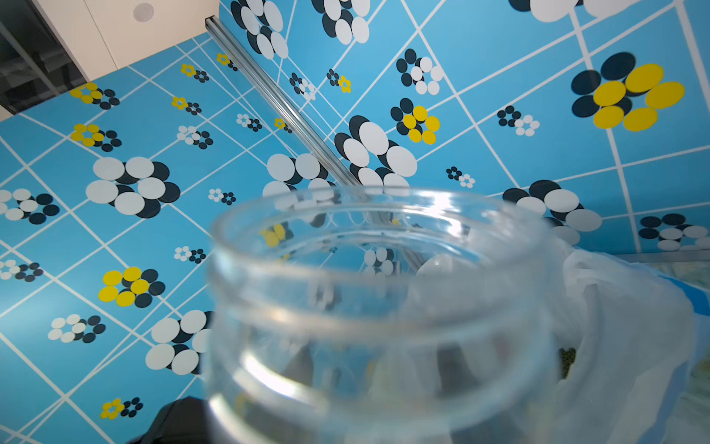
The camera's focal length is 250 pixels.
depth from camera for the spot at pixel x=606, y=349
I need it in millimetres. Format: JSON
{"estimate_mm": 177}
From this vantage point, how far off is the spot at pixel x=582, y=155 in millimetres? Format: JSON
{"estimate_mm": 419}
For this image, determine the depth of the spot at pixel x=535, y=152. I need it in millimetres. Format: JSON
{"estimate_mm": 456}
